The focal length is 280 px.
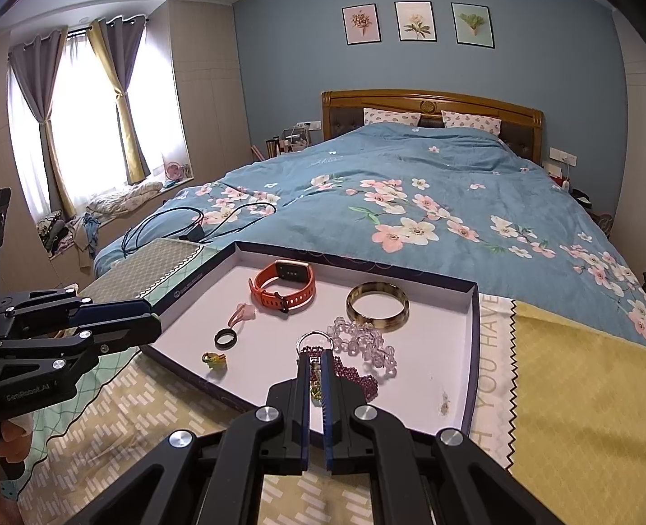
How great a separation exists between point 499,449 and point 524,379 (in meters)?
0.071

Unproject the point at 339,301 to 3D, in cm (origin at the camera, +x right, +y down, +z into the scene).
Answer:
(1.6, 3.9, 28.1)

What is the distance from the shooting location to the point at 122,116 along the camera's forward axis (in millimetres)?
1707

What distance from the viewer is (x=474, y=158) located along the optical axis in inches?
51.98

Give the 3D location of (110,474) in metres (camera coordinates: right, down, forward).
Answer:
(-0.165, 0.158, 0.117)

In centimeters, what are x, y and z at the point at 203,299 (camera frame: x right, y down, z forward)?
(-14.0, 4.1, 30.3)

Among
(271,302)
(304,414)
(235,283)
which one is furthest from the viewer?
(235,283)

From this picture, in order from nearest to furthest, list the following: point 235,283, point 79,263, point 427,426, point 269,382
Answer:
point 427,426
point 269,382
point 235,283
point 79,263

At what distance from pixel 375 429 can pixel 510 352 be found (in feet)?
0.693

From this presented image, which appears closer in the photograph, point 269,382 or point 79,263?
point 269,382

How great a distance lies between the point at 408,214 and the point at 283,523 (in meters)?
0.597

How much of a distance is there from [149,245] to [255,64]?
271.0cm

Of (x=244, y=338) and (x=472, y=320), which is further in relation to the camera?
(x=244, y=338)

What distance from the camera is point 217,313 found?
0.913 feet

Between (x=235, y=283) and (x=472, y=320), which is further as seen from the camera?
(x=235, y=283)

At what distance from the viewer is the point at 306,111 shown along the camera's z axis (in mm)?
2325

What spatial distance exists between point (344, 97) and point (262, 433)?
8.033ft

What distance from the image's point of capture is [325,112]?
217.0 centimetres

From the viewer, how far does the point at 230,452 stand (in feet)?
0.180

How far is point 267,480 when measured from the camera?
13.3cm

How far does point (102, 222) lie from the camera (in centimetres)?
158.3

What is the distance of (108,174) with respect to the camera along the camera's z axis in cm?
182.1
